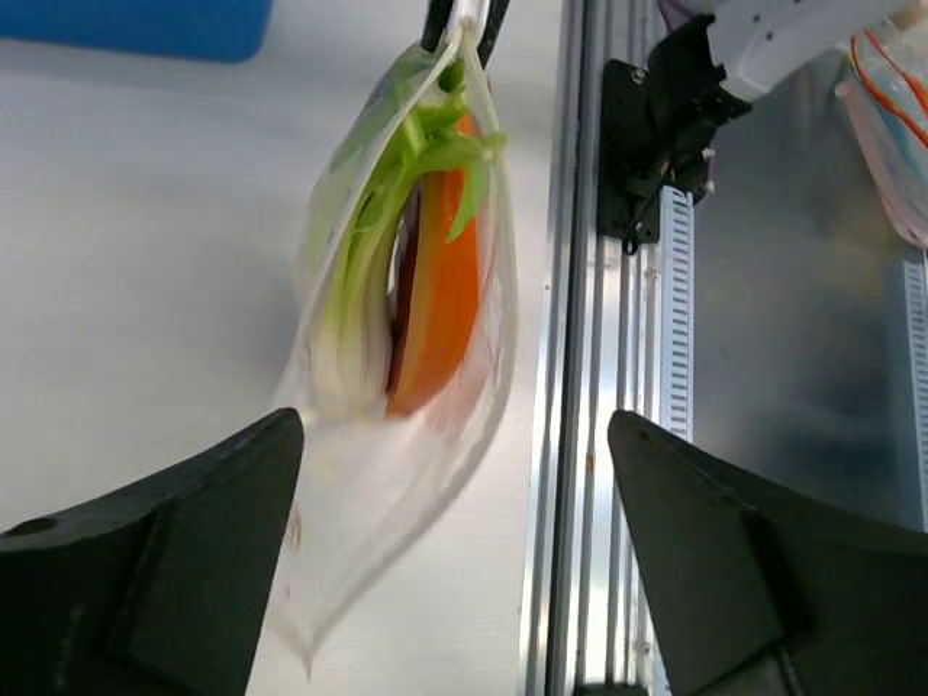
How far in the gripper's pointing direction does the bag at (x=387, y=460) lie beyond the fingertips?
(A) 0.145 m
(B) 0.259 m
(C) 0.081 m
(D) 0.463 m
A
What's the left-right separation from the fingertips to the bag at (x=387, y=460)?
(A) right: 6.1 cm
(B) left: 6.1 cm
B
